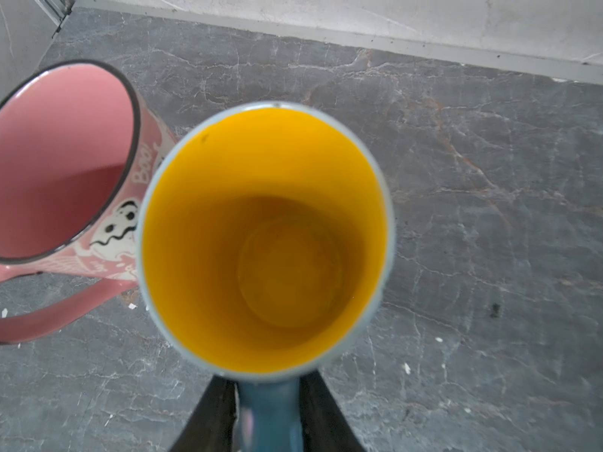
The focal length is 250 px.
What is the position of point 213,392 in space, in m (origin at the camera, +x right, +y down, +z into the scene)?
(-0.026, 0.046, 0.071)

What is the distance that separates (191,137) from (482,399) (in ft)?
0.679

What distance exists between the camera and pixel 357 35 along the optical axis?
0.250 metres

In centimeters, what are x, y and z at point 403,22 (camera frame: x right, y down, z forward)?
(8.9, -17.1, 24.3)

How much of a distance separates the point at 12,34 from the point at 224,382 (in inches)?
20.46

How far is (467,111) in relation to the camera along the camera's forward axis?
0.710 feet

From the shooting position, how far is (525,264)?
0.185 m

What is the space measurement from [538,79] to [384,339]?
8.55 inches

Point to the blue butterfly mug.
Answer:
(265, 235)

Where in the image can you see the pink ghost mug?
[49,156]

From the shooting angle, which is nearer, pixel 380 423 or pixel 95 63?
pixel 95 63

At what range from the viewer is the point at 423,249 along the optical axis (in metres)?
0.191

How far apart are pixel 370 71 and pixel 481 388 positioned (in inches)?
9.12

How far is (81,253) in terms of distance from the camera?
8.5 cm

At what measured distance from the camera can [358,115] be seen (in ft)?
0.726

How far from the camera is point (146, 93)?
245 millimetres

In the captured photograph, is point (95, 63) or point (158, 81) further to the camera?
point (158, 81)

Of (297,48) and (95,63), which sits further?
(297,48)

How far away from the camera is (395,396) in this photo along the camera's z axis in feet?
0.552
